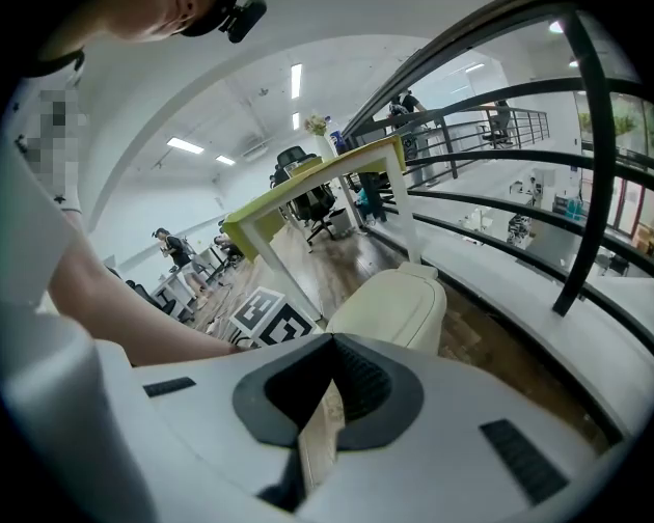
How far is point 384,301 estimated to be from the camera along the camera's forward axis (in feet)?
1.189

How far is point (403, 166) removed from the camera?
2.000 feet

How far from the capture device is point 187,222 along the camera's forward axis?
12.117ft

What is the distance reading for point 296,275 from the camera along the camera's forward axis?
65.36 inches

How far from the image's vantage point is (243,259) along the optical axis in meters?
3.761

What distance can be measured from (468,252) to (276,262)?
102.6cm

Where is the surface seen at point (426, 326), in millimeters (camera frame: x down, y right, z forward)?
(129, 194, 266)

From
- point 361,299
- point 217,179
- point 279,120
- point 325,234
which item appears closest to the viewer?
point 361,299

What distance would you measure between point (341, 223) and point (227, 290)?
7.086ft

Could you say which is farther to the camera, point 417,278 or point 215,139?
point 215,139

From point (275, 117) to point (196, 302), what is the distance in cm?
589.9

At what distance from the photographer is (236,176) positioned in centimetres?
512.5

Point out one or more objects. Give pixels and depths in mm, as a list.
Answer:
- bin [396,303]: 340 mm

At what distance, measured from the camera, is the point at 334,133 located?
669 mm

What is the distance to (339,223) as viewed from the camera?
6.264ft

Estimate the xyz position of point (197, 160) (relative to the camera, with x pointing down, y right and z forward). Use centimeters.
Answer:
(-327.5, -424.7, 375.8)

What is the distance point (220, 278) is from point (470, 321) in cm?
433.9

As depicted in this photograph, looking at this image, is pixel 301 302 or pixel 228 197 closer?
pixel 301 302
